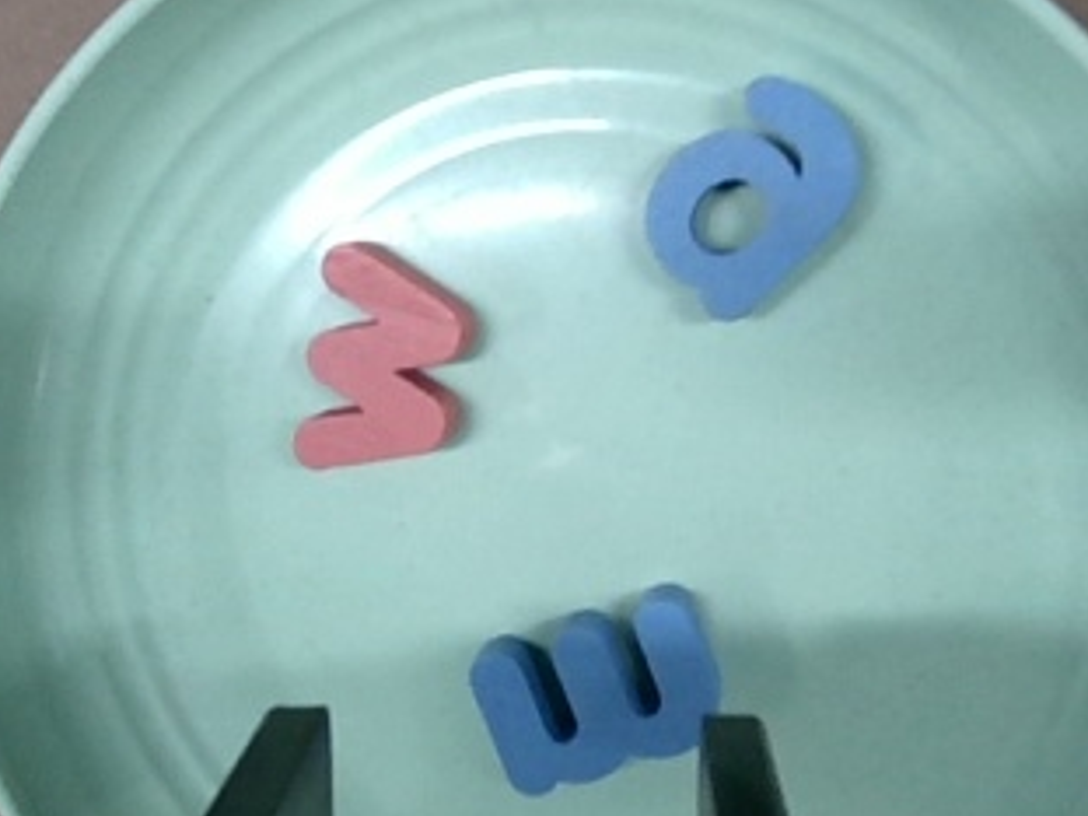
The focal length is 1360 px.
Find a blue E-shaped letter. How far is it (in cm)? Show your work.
Location: (592, 684)
Edges: (488, 728), (711, 657)
Size in pixels = sqrt((711 - 488)^2 + (728 - 657)^2) = 234 px
Actual size: about 3.7 cm
Depth = focal length * actual size / size in pixels = 1360 * 3.7 / 234 = 21.5 cm
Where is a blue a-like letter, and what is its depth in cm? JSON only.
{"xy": [760, 201], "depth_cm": 20.1}
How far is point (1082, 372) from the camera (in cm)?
19.5
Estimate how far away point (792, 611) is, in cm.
20.9
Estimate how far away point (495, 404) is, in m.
0.214
